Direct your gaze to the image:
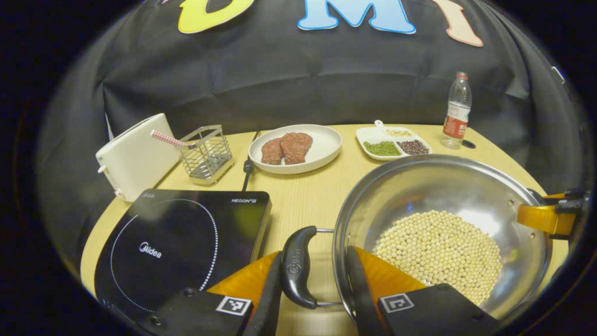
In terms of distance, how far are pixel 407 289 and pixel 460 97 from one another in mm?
466

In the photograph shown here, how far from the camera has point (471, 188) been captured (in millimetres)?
179

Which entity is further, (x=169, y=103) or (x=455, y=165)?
(x=169, y=103)

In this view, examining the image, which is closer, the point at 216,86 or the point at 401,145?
the point at 401,145

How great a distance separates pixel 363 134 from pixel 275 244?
0.360 metres

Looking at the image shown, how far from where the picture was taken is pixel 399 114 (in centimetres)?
50.1

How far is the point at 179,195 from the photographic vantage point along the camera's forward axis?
255 mm

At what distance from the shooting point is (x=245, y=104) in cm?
55.4

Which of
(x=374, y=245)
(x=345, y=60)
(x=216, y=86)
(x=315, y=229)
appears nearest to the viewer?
(x=315, y=229)

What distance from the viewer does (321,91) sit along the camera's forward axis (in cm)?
50.4

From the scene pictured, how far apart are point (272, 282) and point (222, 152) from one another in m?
0.369

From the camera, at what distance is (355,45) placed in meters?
0.391

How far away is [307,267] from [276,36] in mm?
600

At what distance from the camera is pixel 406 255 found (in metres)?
0.166

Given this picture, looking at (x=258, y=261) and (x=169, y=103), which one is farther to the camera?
(x=169, y=103)

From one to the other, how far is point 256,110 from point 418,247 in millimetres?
583

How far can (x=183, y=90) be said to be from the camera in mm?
511

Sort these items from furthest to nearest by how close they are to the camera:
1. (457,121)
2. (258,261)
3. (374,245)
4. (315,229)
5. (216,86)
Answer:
1. (216,86)
2. (457,121)
3. (374,245)
4. (315,229)
5. (258,261)

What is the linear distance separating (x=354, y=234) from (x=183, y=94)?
2.290 feet

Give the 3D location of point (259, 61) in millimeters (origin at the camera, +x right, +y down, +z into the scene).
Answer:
(-123, -360, 462)

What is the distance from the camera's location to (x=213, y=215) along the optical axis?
21.5 cm

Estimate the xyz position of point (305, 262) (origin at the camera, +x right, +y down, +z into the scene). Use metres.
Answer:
(0.004, 0.080, 0.122)

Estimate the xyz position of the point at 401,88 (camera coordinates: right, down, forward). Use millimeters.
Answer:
(303, -275, 445)
